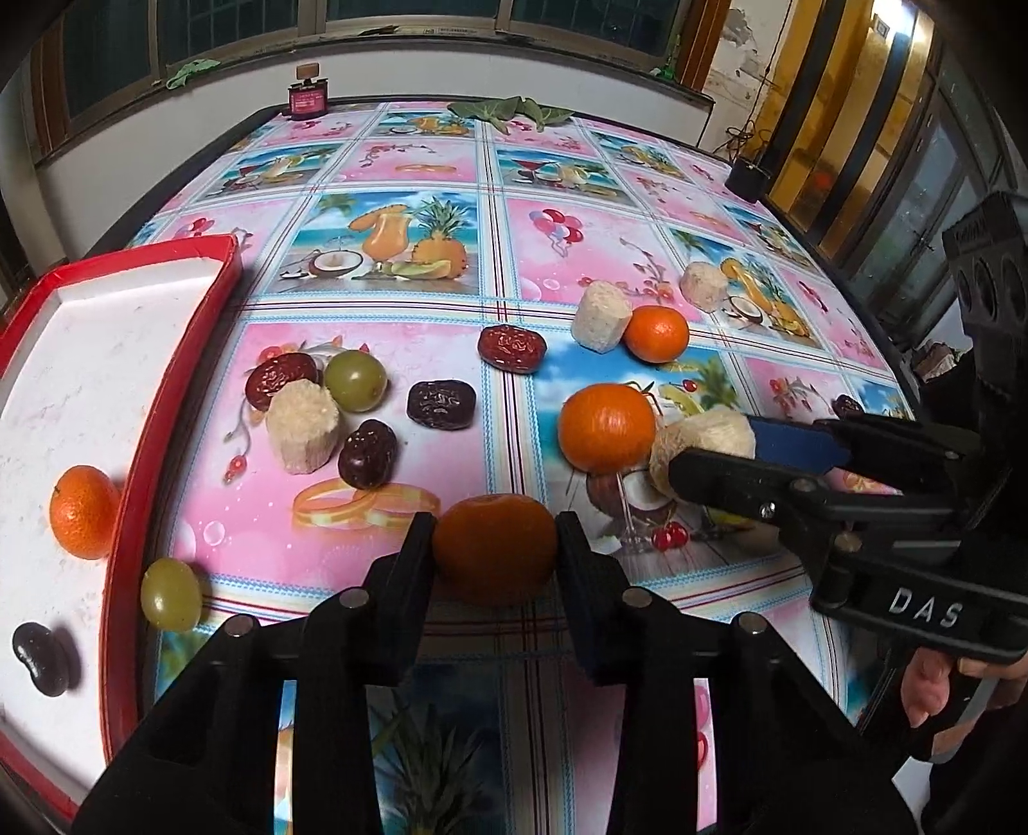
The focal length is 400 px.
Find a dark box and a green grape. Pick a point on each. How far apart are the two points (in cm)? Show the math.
Dark box: at (746, 177), depth ~ 41.5 cm
Green grape: at (355, 381), depth ~ 14.4 cm
Gap in the image plane ~ 55.0 cm
Depth gap = 41.5 - 14.4 = 27.1 cm
Straight-line distance = sqrt(gap in the image plane**2 + depth gap**2) = sqrt(55.0**2 + 27.1**2) = 61.3 cm
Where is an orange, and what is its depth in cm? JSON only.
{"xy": [495, 553], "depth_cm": 10.0}
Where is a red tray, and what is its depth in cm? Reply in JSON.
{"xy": [174, 386], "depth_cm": 12.2}
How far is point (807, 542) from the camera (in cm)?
7.1
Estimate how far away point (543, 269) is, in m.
0.228
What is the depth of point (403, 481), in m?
0.143
